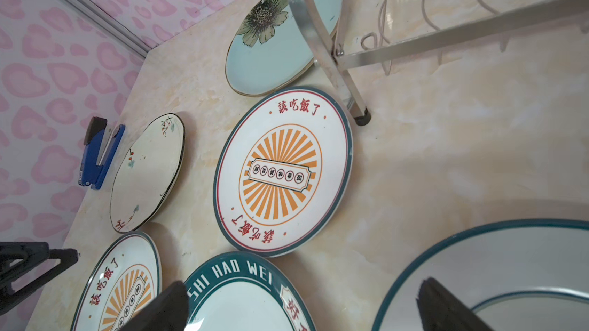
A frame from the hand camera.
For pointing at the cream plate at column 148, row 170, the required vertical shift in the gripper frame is down.
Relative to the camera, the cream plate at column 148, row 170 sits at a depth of 427 mm.
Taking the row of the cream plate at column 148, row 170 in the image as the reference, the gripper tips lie below it.
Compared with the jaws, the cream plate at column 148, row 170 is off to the left.
